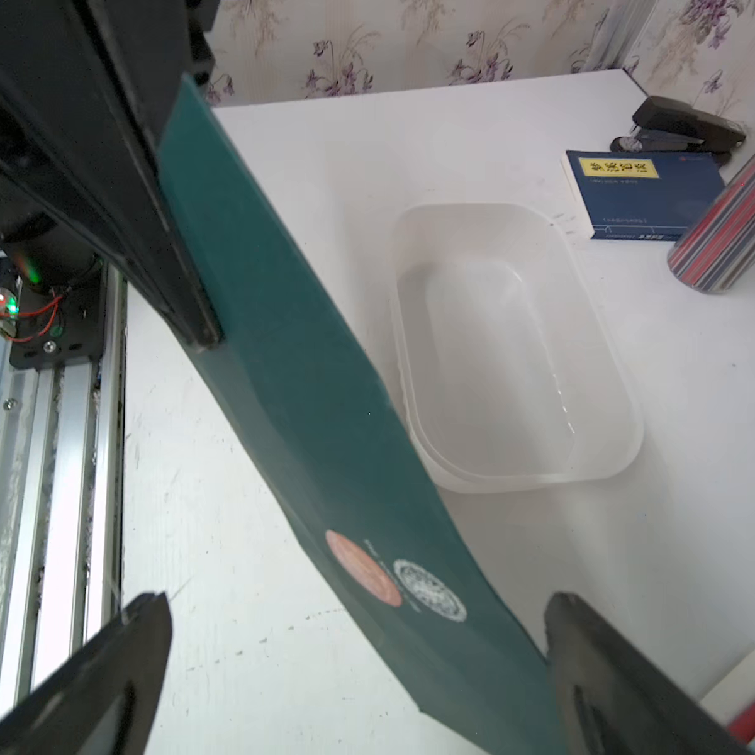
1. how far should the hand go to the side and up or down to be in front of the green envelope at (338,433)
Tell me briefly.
About 3 mm to the left and 37 mm up.
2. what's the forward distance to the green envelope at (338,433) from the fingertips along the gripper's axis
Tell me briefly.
14 mm more.
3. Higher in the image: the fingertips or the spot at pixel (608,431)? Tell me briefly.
In the image, the spot at pixel (608,431) appears higher than the fingertips.
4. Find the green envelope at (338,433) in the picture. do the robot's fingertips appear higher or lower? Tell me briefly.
The robot's fingertips are lower in the picture.
